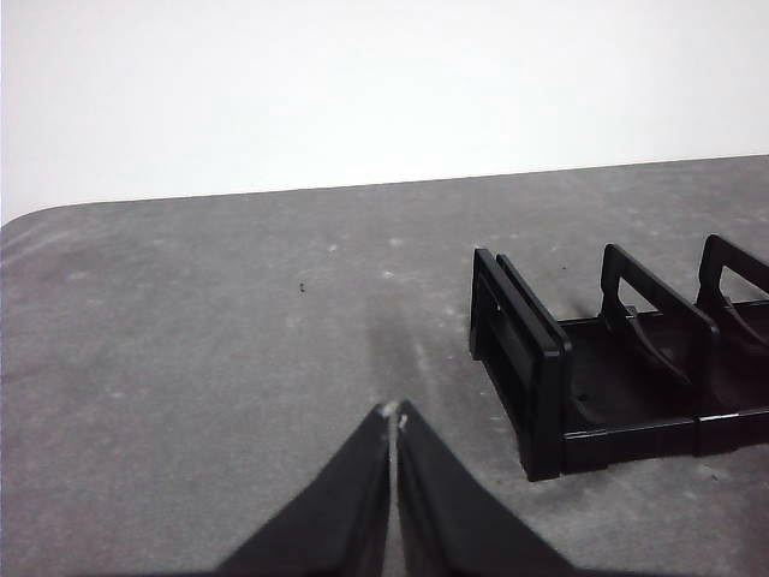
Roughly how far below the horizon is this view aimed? Around 28°
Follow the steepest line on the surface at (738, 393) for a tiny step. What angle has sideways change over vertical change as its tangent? Around 84°
